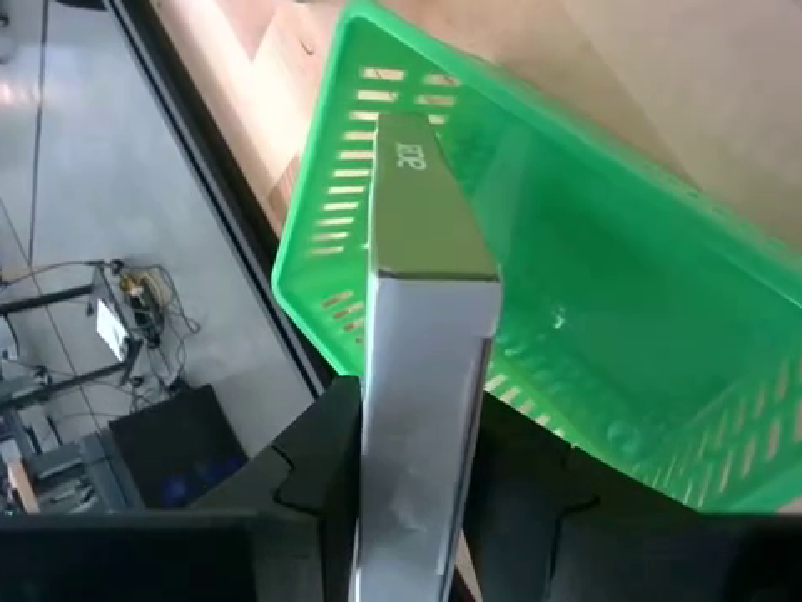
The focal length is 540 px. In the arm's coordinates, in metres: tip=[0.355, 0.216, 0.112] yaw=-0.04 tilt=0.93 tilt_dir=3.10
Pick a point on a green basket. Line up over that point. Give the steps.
Green basket: pixel (617, 336)
Going straight down, the gripper lands at: (648, 301)
Offset right in the picture: about -0.008 m
Offset up in the picture: about -0.015 m
Picture right, in the arm's axes = (cos(yaw), sin(yaw)) = (cos(-0.04), sin(-0.04)) = (0.999, -0.040)
Picture up, in the arm's axes = (-sin(yaw), cos(yaw)) = (0.040, 0.999)
Move = offset right * picture right + offset up * picture up = -0.008 * (0.999, -0.040) + (-0.015) * (0.040, 0.999) = (-0.009, -0.015) m
Target = tip + move = (0.355, 0.216) + (-0.009, -0.015) = (0.346, 0.201) m
Distance to move = sqrt((-0.009)^2 + (-0.015)^2) = 0.017 m
Lined up to begin with (within 0.02 m)? 0.017 < 0.02, so yes
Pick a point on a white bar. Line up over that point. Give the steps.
White bar: pixel (425, 285)
Going straight down, the gripper lands at: (648, 301)
Offset right in the picture: about 0.031 m (as if seen from straight overhead; perspective puts the point's pixel left of the landing spot)
Offset up in the picture: about 0.037 m
Picture right, in the arm's axes = (cos(yaw), sin(yaw)) = (cos(-0.04), sin(-0.04)) = (0.999, -0.040)
Picture up, in the arm's axes = (-sin(yaw), cos(yaw)) = (0.040, 0.999)
Move = offset right * picture right + offset up * picture up = 0.031 * (0.999, -0.040) + 0.037 * (0.040, 0.999) = (0.032, 0.036) m
Target = tip + move = (0.355, 0.216) + (0.032, 0.036) = (0.387, 0.252) m
Distance to move = sqrt(0.032^2 + 0.036^2) = 0.048 m
Lined up to begin with (within 0.02 m)? 0.048 >= 0.02, so no
